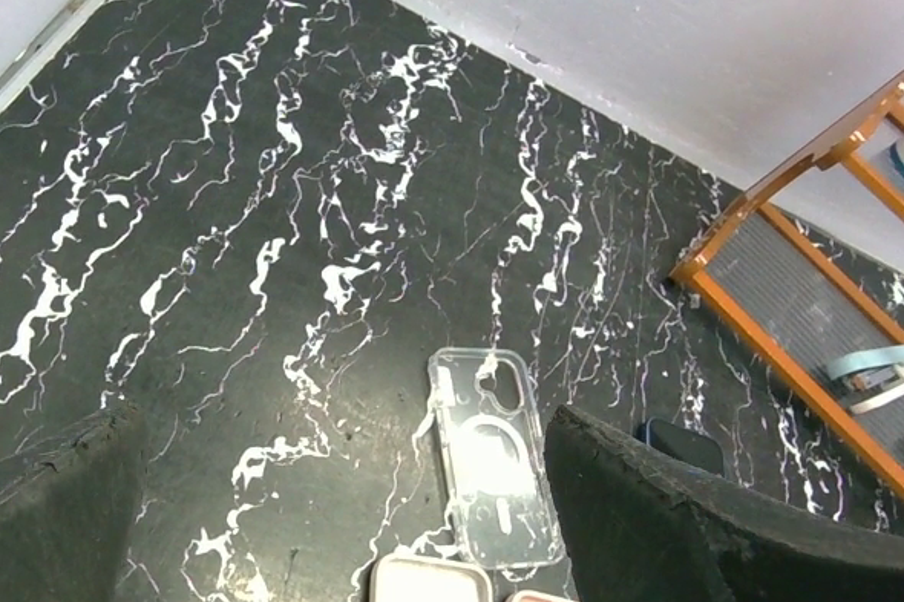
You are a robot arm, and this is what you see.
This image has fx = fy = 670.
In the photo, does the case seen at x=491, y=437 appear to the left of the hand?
no
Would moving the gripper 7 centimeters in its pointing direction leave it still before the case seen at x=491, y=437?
yes
